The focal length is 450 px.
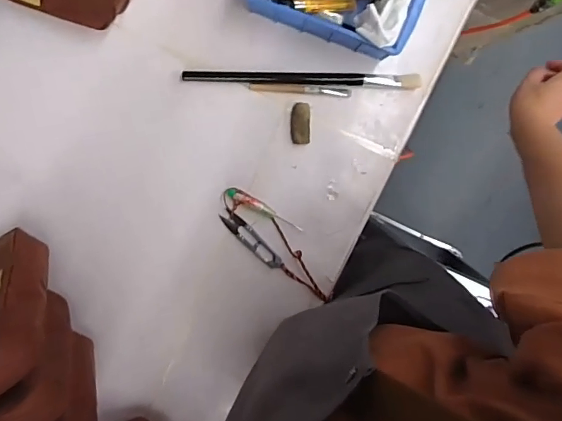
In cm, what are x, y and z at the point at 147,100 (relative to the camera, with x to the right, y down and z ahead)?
(-17.4, -14.3, 57.4)

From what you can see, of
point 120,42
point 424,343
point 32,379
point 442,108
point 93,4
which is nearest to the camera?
point 424,343

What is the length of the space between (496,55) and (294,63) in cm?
72.5

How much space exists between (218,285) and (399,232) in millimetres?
895

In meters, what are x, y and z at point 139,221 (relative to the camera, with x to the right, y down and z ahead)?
(-0.197, 0.015, 0.610)

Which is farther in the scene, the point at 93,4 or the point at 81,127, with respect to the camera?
the point at 81,127

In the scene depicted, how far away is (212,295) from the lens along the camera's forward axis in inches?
23.99

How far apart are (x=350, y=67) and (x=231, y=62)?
0.15 metres

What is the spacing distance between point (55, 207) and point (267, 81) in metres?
0.33

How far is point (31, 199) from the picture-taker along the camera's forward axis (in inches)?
23.20

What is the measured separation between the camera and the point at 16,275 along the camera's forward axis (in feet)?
1.59

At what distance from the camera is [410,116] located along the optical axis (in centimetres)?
59.4

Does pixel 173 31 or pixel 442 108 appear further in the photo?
pixel 442 108

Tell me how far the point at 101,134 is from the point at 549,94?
557 mm

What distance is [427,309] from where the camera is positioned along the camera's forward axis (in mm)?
484

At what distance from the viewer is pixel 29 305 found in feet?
1.54

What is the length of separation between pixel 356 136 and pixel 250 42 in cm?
18.3

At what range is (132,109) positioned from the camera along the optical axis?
22.75 inches

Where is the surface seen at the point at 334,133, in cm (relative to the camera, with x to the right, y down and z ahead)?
(7.0, -10.1, 58.5)

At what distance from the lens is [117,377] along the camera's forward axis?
2.050ft

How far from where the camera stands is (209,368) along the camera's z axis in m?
0.61

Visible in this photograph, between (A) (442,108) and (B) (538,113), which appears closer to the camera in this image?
(B) (538,113)

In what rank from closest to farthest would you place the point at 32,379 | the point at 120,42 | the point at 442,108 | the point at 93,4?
the point at 32,379 → the point at 93,4 → the point at 120,42 → the point at 442,108
